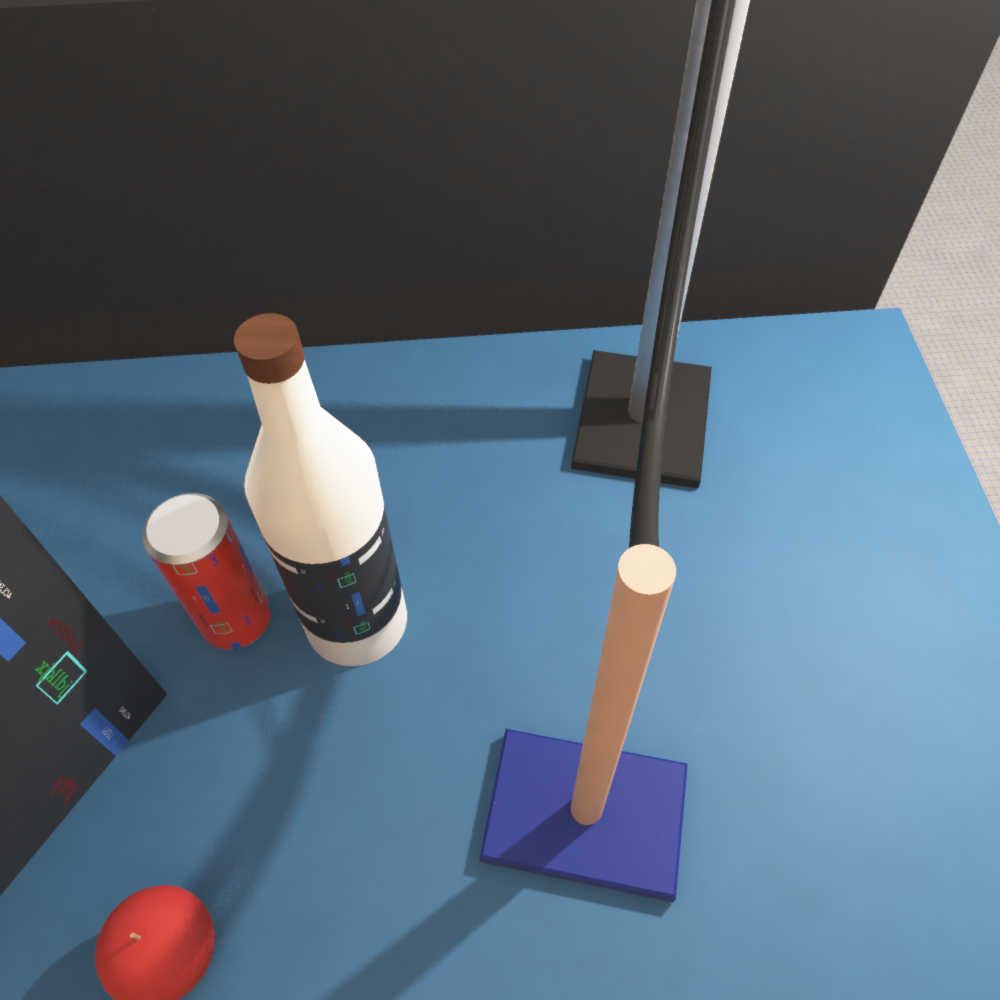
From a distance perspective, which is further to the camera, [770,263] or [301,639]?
[770,263]

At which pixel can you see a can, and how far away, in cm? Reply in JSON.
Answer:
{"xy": [207, 569], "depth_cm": 57.2}

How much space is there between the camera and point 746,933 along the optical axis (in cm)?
55.9

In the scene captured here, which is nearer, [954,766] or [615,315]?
[954,766]

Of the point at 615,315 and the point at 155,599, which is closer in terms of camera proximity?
the point at 155,599

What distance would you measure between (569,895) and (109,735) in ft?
1.050

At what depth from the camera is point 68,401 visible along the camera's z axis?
2.630 feet

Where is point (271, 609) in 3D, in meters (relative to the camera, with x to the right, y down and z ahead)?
(-0.173, 0.083, 0.686)

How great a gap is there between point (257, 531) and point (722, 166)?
494mm

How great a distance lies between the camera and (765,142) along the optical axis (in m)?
0.755

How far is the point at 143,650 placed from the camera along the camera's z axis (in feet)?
2.192

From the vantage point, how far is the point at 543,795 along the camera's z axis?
0.592m

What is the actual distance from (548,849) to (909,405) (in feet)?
1.621

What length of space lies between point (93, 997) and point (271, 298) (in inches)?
22.76

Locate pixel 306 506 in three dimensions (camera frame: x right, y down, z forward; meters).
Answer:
(-0.106, 0.004, 0.496)

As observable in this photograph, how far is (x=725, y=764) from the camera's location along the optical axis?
617mm

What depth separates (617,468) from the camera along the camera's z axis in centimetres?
73.9

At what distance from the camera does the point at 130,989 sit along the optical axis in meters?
0.500
